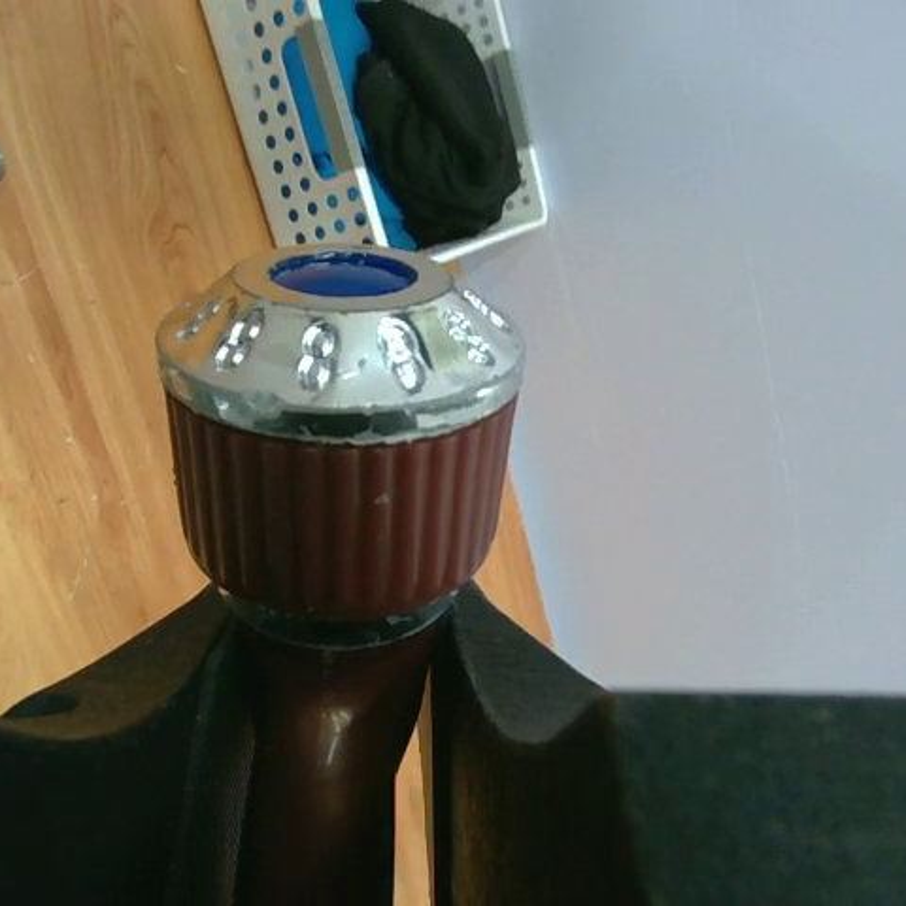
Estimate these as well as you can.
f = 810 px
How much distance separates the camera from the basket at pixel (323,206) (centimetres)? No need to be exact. 48 centimetres
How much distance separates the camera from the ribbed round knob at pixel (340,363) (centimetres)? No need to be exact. 7 centimetres
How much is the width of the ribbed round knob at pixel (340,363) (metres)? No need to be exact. 0.03 metres
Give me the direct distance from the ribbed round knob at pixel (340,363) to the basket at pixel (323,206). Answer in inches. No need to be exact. 17 inches
